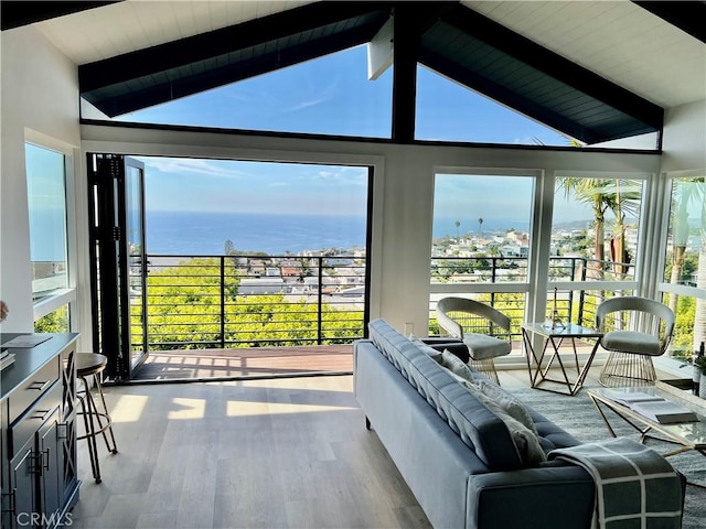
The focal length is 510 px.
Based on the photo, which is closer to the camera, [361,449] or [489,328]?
[361,449]

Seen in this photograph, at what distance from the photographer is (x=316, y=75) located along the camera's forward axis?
4617mm

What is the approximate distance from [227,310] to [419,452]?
4.07 metres

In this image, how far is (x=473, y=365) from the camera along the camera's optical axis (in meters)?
4.69

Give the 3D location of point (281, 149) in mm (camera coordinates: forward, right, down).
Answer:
(4551, -630, -1021)

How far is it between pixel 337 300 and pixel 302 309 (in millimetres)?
419

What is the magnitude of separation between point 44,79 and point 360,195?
10.8 ft

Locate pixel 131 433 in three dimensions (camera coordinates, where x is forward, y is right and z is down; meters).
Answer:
(3.45, -1.49, 1.14)

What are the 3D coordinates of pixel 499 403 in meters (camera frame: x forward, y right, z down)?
(2.31, 0.66, 0.63)

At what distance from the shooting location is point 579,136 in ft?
16.9

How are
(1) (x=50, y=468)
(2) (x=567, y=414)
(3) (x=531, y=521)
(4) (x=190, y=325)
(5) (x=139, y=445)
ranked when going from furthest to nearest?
(4) (x=190, y=325), (2) (x=567, y=414), (5) (x=139, y=445), (1) (x=50, y=468), (3) (x=531, y=521)

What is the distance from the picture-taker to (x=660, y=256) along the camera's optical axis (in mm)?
5344

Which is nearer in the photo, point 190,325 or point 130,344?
point 130,344

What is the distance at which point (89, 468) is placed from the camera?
296cm

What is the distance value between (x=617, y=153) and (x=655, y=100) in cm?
60

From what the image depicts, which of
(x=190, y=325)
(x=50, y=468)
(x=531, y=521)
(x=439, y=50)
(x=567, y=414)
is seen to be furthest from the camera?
(x=190, y=325)

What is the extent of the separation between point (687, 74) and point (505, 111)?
5.01ft

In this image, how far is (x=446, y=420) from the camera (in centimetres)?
218

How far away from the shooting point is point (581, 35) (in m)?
4.40

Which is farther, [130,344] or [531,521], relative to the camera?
[130,344]

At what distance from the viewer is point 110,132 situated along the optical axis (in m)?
4.25

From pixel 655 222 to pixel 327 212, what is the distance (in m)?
3.55

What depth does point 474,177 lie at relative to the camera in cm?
503
